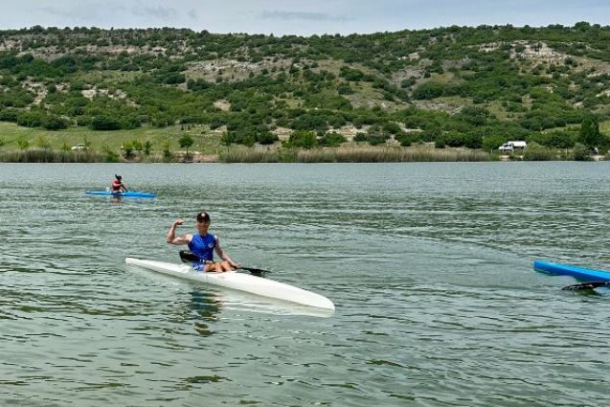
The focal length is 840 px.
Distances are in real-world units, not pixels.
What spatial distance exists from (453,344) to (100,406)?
20.0 feet

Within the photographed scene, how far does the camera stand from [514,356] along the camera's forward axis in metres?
13.4

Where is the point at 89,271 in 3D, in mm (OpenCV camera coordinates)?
(-5799, 1831, 22725)

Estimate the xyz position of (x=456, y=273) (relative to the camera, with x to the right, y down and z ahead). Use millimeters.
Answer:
(4005, 1851, 22321)

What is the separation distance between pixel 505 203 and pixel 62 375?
37.9 meters

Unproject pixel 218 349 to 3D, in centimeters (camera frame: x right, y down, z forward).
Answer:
(-144, 243, 1405)

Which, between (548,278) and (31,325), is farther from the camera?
(548,278)

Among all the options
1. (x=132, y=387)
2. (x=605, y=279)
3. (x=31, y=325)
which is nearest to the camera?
(x=132, y=387)

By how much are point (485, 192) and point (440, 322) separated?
41.6 m

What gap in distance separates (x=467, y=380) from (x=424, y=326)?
3557mm

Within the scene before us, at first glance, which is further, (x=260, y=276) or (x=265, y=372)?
(x=260, y=276)

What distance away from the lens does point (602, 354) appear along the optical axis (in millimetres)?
13660

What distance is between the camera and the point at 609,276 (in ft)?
66.6

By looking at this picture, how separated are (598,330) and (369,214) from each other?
25.0 m

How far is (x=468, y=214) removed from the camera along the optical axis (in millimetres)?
39818

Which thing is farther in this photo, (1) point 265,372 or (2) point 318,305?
(2) point 318,305

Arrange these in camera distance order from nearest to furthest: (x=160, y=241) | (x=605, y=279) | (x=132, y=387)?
(x=132, y=387), (x=605, y=279), (x=160, y=241)

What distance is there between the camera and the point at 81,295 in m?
18.9

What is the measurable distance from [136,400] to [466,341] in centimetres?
592

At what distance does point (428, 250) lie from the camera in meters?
26.9

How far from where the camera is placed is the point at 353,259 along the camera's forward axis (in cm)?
2510

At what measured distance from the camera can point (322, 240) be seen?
29669mm

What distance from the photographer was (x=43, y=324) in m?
15.8
